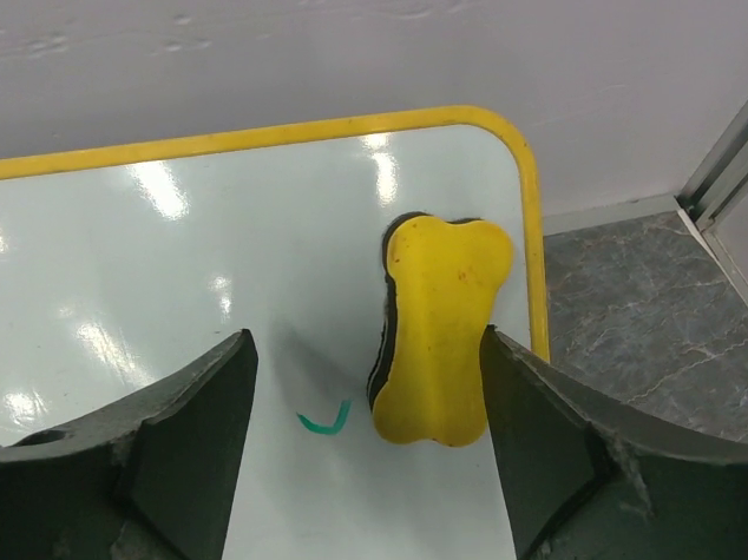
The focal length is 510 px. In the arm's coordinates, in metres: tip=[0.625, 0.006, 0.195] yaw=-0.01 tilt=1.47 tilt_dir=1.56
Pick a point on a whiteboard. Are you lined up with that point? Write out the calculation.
Whiteboard: at (69, 280)
Spot straight below the gripper: (370, 373)
Offset right in the picture ≈ -0.096 m
Offset up in the picture ≈ 0.022 m
Picture right, in the arm's axes = (cos(yaw), sin(yaw)) = (cos(-0.01), sin(-0.01)) = (1.000, -0.010)
Picture up, in the arm's axes = (-sin(yaw), cos(yaw)) = (0.010, 1.000)
Move = offset right · picture right + offset up · picture up = -0.096 · (1.000, -0.010) + 0.022 · (0.010, 1.000) = (-0.096, 0.023) m
Goal = tip + move = (0.625, 0.006) + (-0.096, 0.023) = (0.529, 0.029) m
Distance to move = √((-0.096)² + 0.023²) = 0.099 m
Lined up (within 0.02 m)? 0.099 ≥ 0.02, so no
